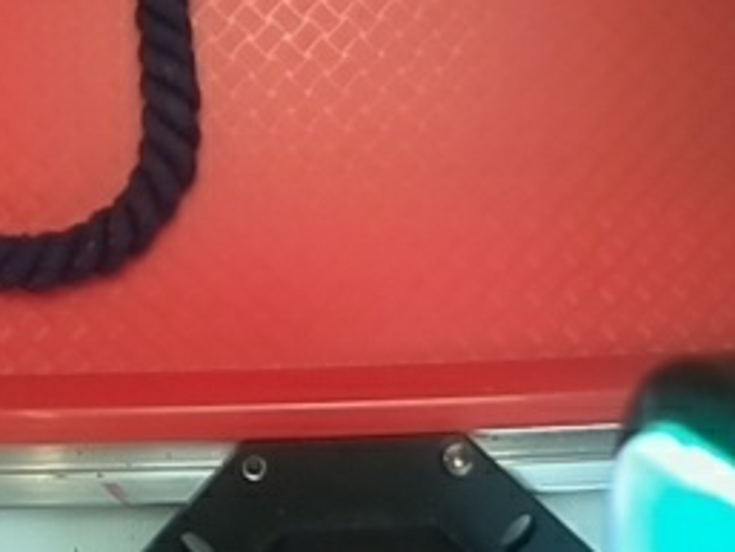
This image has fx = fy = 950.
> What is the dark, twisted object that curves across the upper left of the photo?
It is a piece of thick rope.
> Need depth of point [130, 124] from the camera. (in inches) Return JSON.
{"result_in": 11.3}
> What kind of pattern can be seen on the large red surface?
It has a crisscross pattern that looks like a basket weave.
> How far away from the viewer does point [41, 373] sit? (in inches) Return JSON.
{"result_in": 11.2}
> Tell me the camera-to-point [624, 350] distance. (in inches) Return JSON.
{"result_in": 11.6}
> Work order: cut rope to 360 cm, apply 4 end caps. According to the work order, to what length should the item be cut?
360 cm
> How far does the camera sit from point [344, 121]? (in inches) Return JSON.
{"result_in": 11.5}
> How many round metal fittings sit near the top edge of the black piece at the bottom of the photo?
Two
